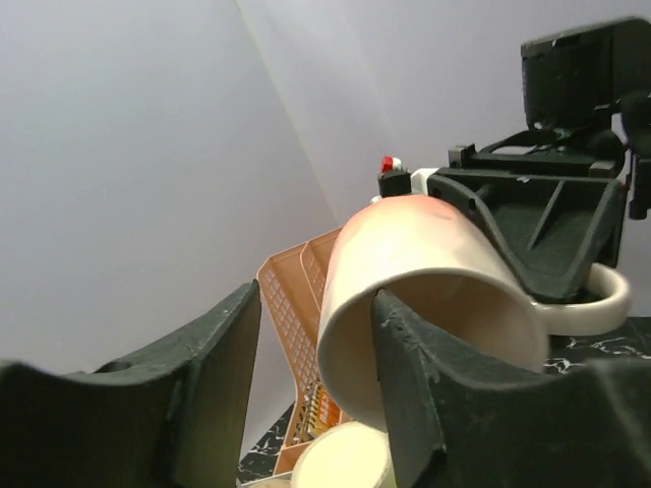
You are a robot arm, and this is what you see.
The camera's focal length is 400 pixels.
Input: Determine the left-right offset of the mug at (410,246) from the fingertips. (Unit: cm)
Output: 3.7 cm right
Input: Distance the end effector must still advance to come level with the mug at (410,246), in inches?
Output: 0.7 in
